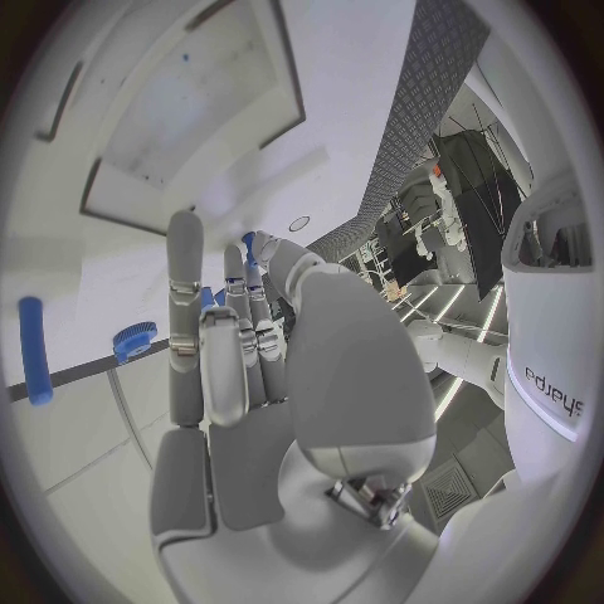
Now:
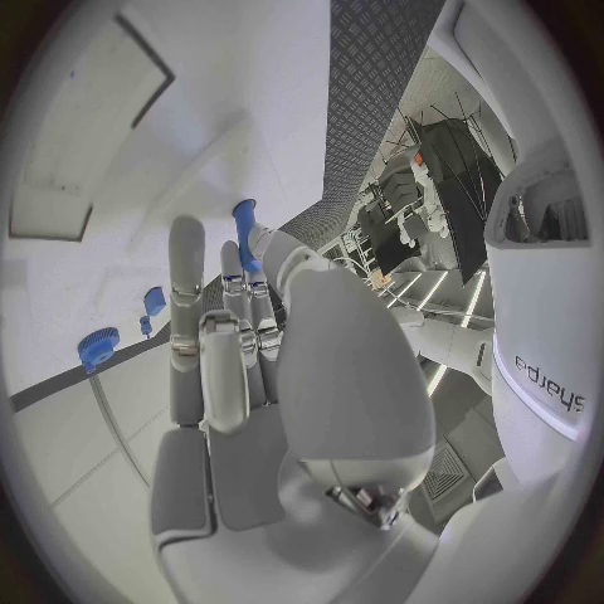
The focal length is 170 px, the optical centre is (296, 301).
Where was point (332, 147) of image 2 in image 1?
[374, 174]
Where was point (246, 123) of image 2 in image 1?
[320, 155]
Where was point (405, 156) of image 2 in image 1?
[424, 169]
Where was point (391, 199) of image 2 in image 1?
[410, 211]
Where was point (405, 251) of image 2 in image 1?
[422, 263]
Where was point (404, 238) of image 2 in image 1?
[421, 250]
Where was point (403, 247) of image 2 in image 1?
[420, 259]
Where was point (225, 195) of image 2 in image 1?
[286, 212]
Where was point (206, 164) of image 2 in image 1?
[284, 184]
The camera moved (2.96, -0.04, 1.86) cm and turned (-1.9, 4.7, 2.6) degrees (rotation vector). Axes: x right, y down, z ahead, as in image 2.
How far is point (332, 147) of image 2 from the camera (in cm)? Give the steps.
In image 1: (374, 174)
Lens distortion: too large to triangulate
Depth ≈ 12.7 cm
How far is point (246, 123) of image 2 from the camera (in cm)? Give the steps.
In image 1: (320, 155)
Lens distortion: too large to triangulate
Depth ≈ 6.5 cm
